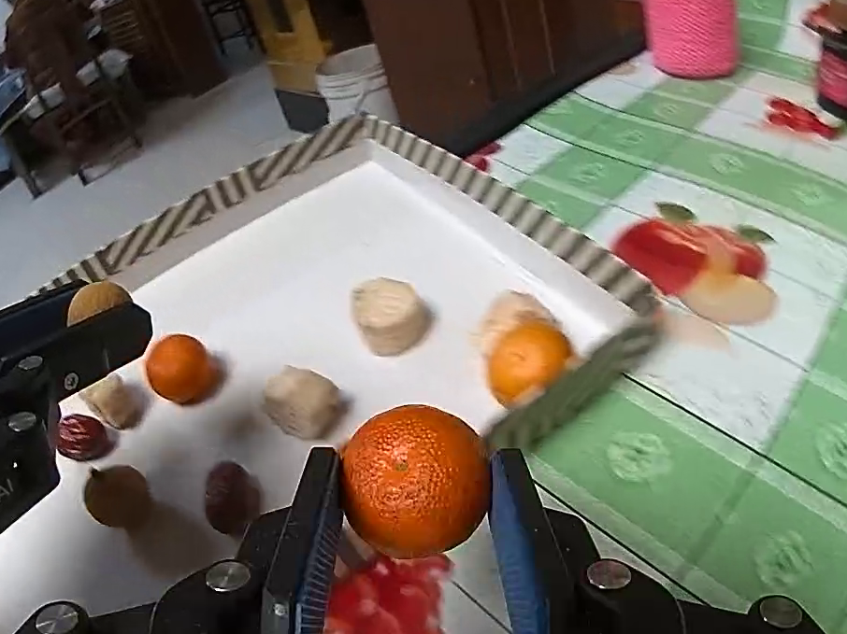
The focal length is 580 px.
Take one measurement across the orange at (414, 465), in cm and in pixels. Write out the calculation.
Real size ≈ 3.1 cm
Edges: (407, 405), (425, 556)
Size in pixels = √((425 − 407)² + (556 − 405)²) = 152 px
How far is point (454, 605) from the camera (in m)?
0.171
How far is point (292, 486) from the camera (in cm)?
21.0
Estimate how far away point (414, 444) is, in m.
0.111
